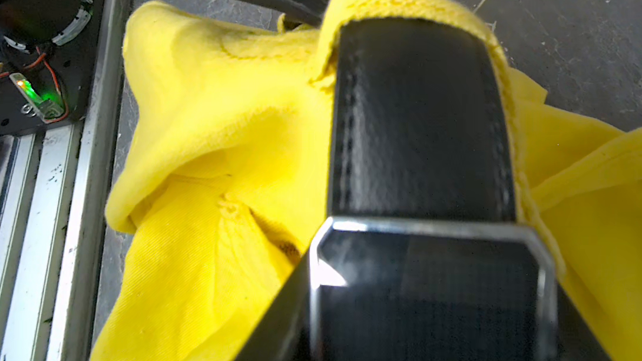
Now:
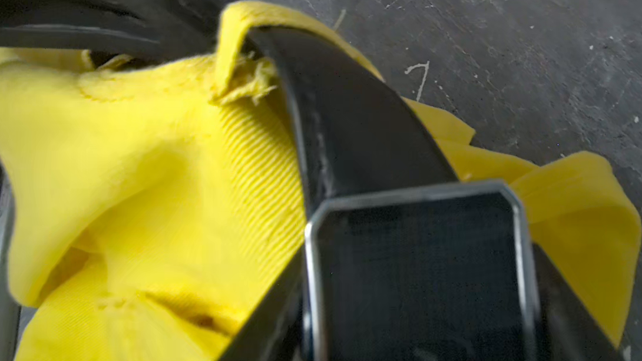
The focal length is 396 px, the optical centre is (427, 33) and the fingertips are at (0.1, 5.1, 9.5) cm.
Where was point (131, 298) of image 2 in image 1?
[239, 208]
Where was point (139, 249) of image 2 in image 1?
[246, 176]
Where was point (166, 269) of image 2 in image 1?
[264, 199]
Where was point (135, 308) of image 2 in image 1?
[241, 217]
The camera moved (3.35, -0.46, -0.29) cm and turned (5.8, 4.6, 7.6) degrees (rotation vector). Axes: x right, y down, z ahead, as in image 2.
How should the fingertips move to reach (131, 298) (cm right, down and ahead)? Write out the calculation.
Match in image 1: (239, 208)
Lens distortion: small
With the camera's turn undone = (239, 208) rotated by (-5.8, -4.6, -7.6) degrees = (217, 296)
Parallax in x = 217 − 131 = 86 px
Pixels from centre = 217 − 427 = -210 px
Depth = (focal length × move right − pixels from centre × move ahead) ÷ parallax = (396 × 3.35 − (-210) × (-0.29)) ÷ 86 = (1326.6 − 60.9) ÷ 86 = 1265.7 ÷ 86 = 14.7 cm
Right of the camera ≈ -11.0 cm
Down from the camera ≈ 9.2 cm
From the fingertips = (right, down, depth) − fingertips = (-11.0, 9.2, 14.7) − (0.1, 5.1, 9.5) = (-11.1, 4.1, 5.2) cm
Between the fingers? no
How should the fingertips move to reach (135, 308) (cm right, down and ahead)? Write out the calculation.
Match in image 1: (241, 217)
Lens distortion: small
With the camera's turn undone = (241, 217) rotated by (-5.8, -4.6, -7.6) degrees = (220, 306)
Parallax in x = 220 − 135 = 85 px
Pixels from centre = 220 − 427 = -207 px
Depth = (focal length × move right − pixels from centre × move ahead) ÷ parallax = (396 × 3.35 − (-207) × (-0.29)) ÷ 85 = (1326.6 − 60.03) ÷ 85 = 1266.57 ÷ 85 = 14.9 cm
Right of the camera ≈ -11.0 cm
Down from the camera ≈ 9.7 cm
From the fingertips = (right, down, depth) − fingertips = (-11.0, 9.7, 14.9) − (0.1, 5.1, 9.5) = (-11.1, 4.6, 5.4) cm
Between the fingers? no
